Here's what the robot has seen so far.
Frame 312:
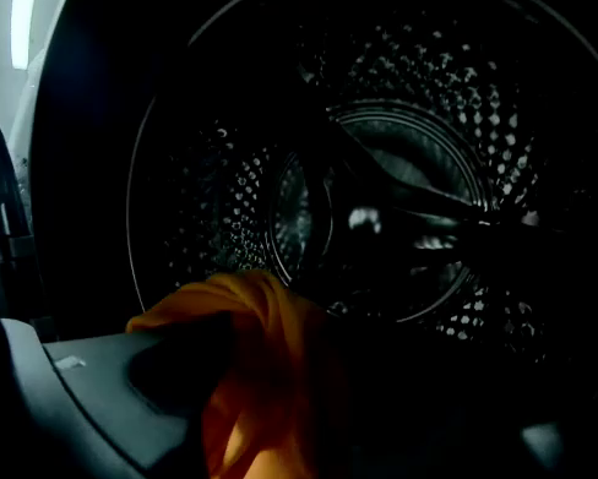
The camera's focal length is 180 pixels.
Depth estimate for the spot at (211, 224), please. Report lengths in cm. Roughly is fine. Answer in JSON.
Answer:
{"value_cm": 34}
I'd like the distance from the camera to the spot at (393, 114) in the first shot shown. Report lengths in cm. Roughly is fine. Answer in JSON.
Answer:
{"value_cm": 32}
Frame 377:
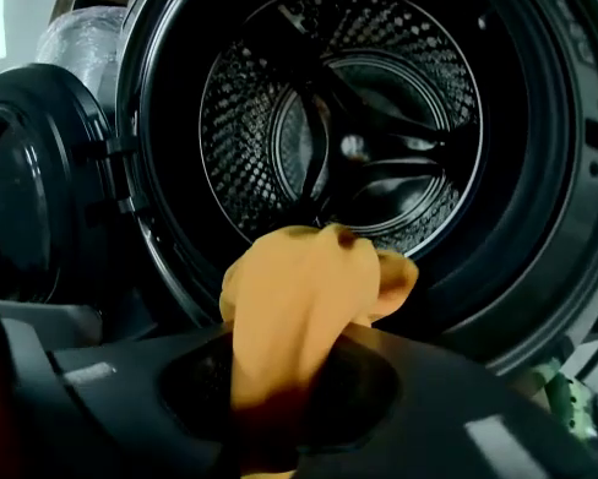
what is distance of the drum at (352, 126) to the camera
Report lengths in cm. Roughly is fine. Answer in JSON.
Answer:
{"value_cm": 47}
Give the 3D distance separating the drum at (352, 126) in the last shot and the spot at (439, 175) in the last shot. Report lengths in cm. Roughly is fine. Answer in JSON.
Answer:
{"value_cm": 27}
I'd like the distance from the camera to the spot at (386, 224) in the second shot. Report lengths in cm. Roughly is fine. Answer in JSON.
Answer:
{"value_cm": 52}
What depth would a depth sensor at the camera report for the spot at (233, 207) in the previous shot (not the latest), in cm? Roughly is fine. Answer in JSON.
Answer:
{"value_cm": 39}
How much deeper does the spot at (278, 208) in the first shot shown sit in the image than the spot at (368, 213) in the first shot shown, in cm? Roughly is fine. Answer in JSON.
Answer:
{"value_cm": 7}
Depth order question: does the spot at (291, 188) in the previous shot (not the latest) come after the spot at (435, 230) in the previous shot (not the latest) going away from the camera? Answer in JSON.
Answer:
{"value": true}
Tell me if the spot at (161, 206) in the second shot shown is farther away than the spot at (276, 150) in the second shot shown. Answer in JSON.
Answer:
{"value": false}
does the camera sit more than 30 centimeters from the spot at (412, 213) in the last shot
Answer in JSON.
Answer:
{"value": true}
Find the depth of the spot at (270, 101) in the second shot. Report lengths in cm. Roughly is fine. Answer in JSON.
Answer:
{"value_cm": 44}
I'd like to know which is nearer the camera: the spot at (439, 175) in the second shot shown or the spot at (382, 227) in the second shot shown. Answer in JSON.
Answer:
{"value": "spot at (439, 175) in the second shot shown"}
